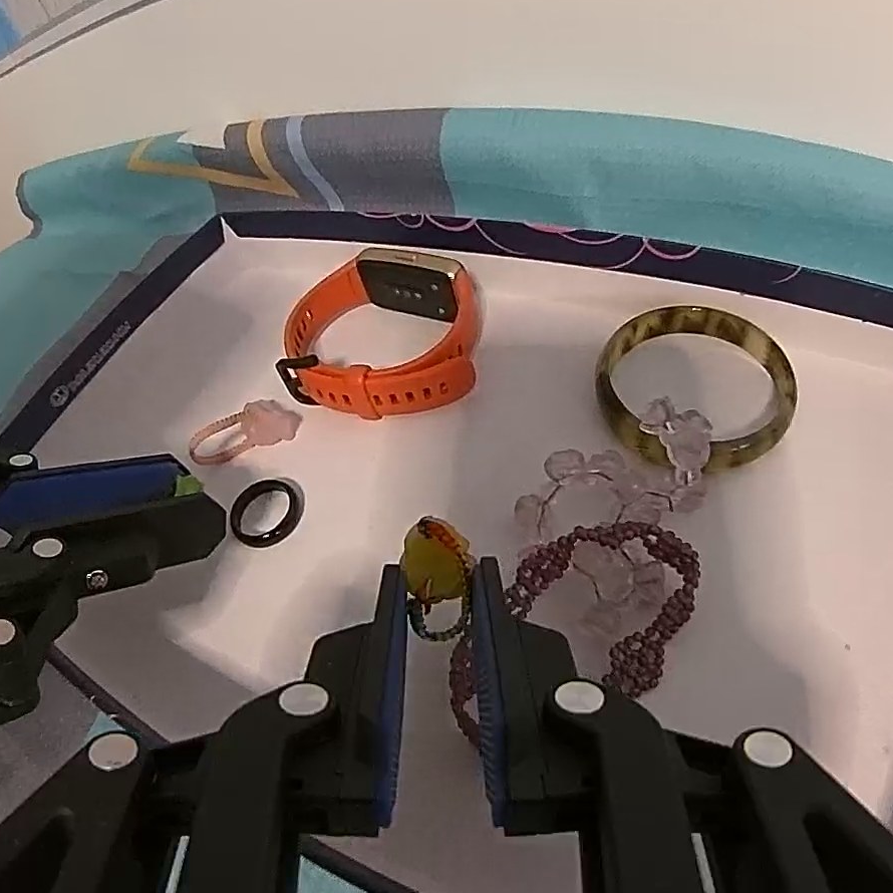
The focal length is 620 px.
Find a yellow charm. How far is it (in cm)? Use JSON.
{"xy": [432, 550], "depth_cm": 12.5}
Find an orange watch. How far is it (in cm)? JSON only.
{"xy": [432, 287], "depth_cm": 20.5}
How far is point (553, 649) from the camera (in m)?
0.093
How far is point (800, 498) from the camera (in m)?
0.144
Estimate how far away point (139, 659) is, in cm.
15.3
